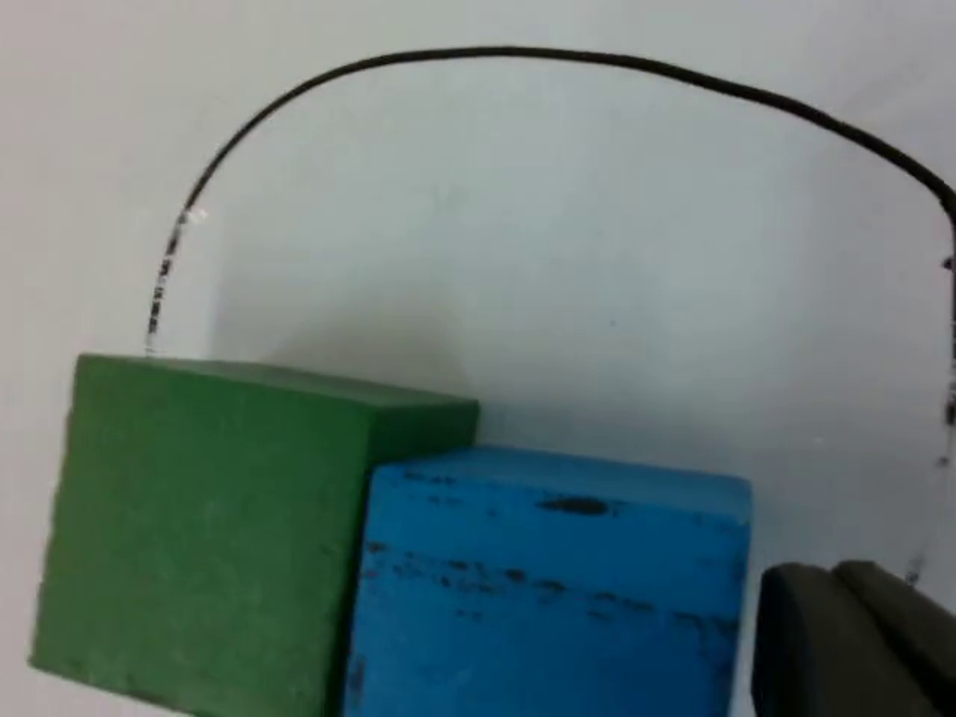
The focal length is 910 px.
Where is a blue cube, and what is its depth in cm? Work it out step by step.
Location: (535, 583)
Opposite edges: (359, 582), (743, 582)
Span in the image = 743 - 359 = 384 px
Actual span: about 5.0 cm
Distance = focal length * actual span / span in the image = 910 * 5.0 / 384 = 11.8 cm
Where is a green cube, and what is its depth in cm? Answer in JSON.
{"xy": [197, 589], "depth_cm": 13.1}
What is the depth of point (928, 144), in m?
0.154
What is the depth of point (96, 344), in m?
0.197
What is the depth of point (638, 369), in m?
0.165
